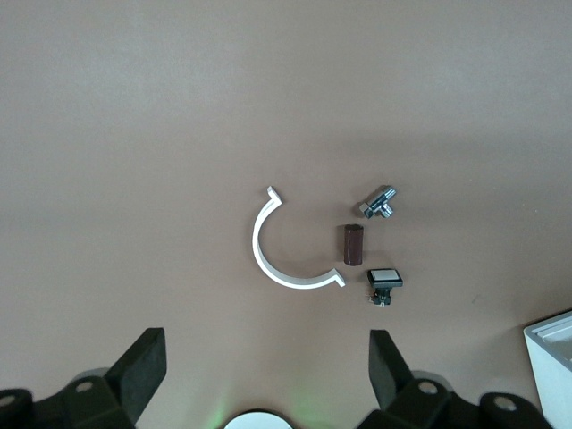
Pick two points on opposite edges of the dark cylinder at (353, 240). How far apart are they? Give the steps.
Actual size ≈ 6.6 cm
Opposite edges: (353, 224), (353, 265)
Size in the image = 265 - 224 = 41 px
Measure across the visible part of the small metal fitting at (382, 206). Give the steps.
Actual size ≈ 4.0 cm
Opposite edges: (375, 196), (390, 216)
Size in the image = √((390 - 375)² + (216 - 196)²) = 25 px
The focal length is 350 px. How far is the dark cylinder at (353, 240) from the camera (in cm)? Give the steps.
Distance = focal length · actual size / size in the image = 350 · 6.6 / 41 = 56.3 cm
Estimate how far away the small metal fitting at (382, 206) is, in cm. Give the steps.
Distance = focal length · actual size / size in the image = 350 · 4.0 / 25 = 56.0 cm
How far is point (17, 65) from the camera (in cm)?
46.9
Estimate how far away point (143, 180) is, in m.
0.523
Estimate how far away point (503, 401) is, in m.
0.096
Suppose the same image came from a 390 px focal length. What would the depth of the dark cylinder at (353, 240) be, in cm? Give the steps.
Distance = focal length · actual size / size in the image = 390 · 6.6 / 41 = 62.8 cm
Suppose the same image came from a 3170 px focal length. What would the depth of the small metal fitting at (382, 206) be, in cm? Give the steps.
Distance = focal length · actual size / size in the image = 3170 · 4.0 / 25 = 507.2 cm
